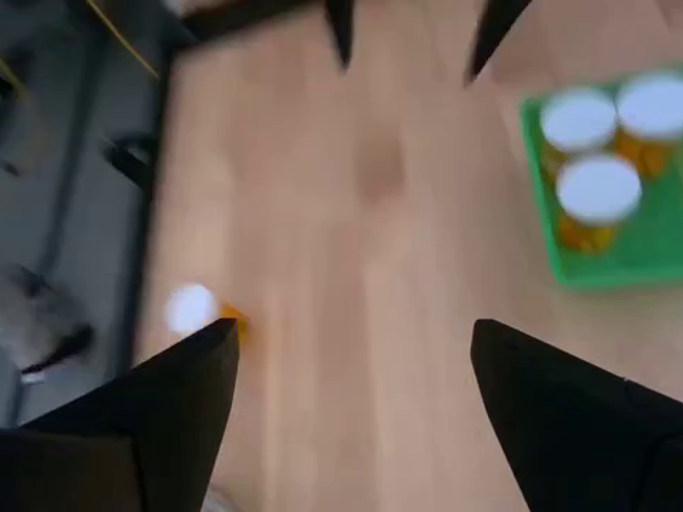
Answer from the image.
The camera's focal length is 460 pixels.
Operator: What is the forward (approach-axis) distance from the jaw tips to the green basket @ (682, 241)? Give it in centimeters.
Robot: 21.4 centimeters.
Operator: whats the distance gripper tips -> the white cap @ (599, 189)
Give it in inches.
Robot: 10.7 inches.
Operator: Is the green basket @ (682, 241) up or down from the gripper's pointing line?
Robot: Down.
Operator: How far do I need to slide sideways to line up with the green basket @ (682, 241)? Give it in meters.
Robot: 0.262 meters right.
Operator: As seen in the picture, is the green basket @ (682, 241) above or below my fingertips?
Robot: Above.
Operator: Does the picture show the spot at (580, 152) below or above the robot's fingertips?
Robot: Above.
